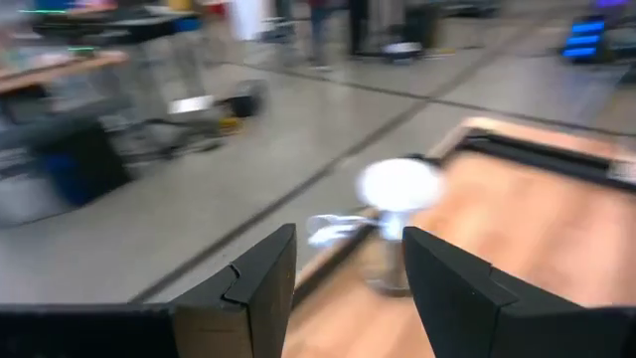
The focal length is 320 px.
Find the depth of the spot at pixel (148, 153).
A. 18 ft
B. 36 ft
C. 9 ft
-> C.
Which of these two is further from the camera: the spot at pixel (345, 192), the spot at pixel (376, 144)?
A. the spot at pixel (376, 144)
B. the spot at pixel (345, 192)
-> A.
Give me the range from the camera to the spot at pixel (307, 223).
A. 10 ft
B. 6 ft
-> B.
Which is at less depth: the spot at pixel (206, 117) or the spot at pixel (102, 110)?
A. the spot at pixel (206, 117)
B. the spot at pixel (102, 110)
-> B.
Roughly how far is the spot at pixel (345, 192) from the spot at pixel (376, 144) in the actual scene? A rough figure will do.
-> 2 ft
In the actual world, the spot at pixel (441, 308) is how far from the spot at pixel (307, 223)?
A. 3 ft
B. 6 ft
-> B.
